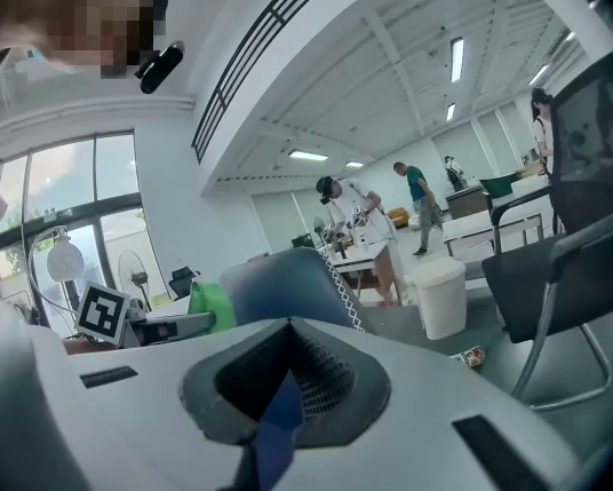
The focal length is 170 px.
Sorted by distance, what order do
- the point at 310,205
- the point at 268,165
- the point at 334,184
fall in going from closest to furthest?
the point at 334,184
the point at 268,165
the point at 310,205

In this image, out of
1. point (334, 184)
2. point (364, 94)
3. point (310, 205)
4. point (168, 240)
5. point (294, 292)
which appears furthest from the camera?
point (310, 205)

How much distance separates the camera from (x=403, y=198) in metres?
5.439

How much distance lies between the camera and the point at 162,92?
2203mm

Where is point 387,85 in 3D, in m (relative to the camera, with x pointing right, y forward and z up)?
(1.428, 2.118, 2.641)

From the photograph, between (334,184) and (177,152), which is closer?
(334,184)

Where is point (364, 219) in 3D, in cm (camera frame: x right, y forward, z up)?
(54.6, 159.1, 24.3)

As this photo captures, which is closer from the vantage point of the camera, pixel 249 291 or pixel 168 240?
pixel 249 291

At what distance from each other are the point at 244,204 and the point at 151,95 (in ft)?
11.113

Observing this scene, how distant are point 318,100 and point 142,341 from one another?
121.49 inches

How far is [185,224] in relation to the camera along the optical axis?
295.3 centimetres

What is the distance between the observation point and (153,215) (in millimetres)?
2544

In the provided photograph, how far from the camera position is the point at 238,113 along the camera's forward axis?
1.758 meters

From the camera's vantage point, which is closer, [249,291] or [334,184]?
[249,291]

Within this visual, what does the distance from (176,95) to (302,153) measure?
337.9 cm

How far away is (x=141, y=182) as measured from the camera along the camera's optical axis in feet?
7.850

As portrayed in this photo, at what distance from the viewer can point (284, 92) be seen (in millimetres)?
1764

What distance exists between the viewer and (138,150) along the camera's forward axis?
234.1cm

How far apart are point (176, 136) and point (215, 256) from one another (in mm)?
2968

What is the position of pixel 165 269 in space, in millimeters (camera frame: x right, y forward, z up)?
(-2575, 2593, -484)

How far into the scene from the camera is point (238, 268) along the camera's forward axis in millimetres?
366

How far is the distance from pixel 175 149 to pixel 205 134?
908mm

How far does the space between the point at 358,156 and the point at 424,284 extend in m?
5.281
